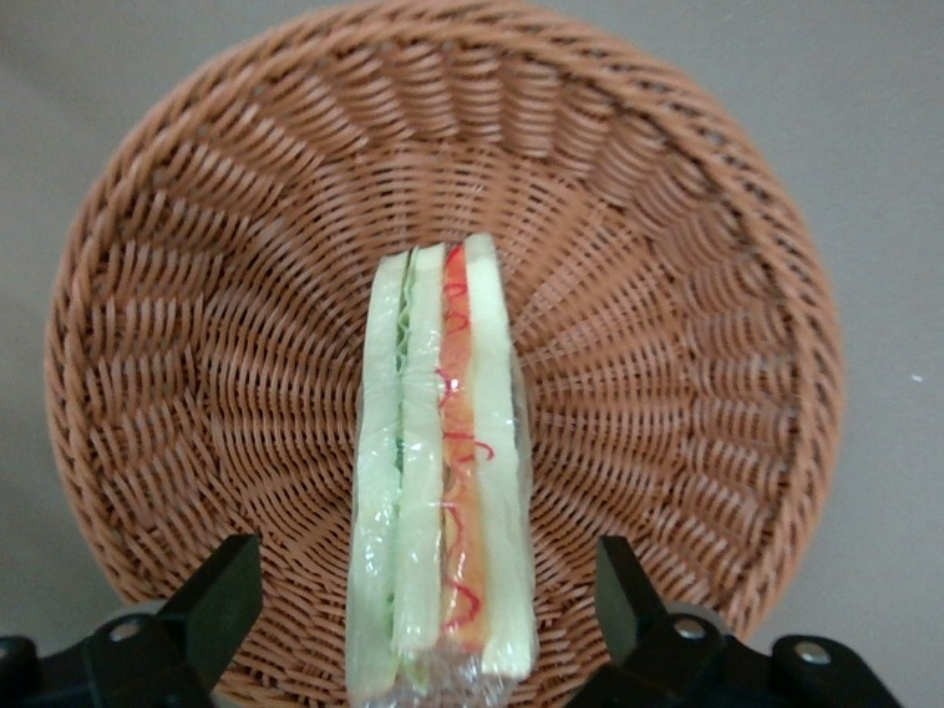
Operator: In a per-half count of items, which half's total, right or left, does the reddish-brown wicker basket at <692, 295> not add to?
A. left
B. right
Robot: A
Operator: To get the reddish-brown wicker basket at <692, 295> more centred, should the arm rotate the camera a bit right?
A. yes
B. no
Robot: A
